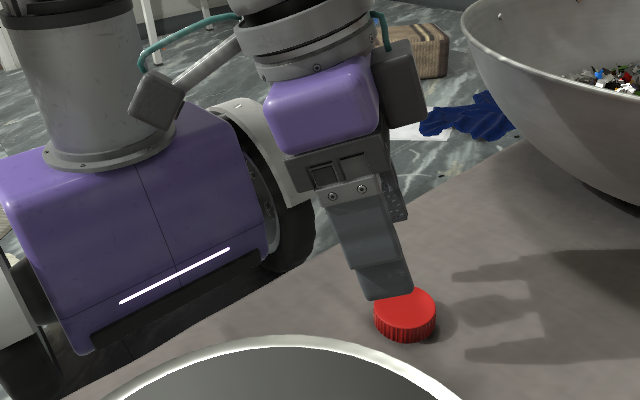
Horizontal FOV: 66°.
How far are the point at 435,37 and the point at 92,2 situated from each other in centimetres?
148.9

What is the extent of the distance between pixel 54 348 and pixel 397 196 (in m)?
0.835

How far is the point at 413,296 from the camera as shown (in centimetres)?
34.8

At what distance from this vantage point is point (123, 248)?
0.712 m

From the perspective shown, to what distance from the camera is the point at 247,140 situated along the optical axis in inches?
33.81

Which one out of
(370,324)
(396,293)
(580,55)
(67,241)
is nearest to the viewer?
(396,293)

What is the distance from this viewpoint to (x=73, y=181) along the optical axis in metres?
0.673

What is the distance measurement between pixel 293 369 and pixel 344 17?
168 mm

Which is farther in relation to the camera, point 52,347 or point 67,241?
point 52,347

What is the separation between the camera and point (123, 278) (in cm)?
71.5

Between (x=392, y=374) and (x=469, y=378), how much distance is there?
107mm

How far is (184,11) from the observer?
2916 millimetres

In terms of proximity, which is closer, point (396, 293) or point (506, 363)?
point (396, 293)

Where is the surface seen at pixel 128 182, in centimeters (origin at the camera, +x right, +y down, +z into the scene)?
(-27.6, -2.5, 70.8)

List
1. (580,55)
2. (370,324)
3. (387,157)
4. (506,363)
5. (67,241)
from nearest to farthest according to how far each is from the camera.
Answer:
(387,157) → (506,363) → (370,324) → (580,55) → (67,241)

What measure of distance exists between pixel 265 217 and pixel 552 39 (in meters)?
0.575

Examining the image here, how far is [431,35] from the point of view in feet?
6.146

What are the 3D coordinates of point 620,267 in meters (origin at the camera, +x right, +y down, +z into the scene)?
(0.234, 0.052, 0.382)

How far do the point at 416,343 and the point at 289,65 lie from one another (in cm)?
20.7

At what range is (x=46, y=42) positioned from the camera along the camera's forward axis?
605mm

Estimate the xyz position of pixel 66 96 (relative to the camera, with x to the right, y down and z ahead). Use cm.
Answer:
(-33.1, -13.5, 64.3)

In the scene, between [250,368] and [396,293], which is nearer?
[250,368]

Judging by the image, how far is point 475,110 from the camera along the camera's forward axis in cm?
165.5
